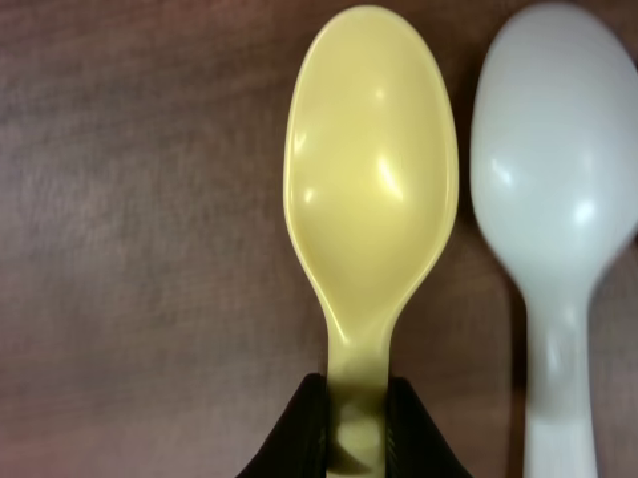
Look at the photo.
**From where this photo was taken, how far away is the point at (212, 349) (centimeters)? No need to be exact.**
10 centimeters.

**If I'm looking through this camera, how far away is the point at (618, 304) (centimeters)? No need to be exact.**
9 centimeters.

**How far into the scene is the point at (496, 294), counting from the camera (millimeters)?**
91 millimeters.

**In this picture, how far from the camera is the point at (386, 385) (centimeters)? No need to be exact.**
9 centimeters.

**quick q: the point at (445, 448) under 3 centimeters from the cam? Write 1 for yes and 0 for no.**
0

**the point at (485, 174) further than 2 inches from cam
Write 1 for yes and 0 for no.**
1

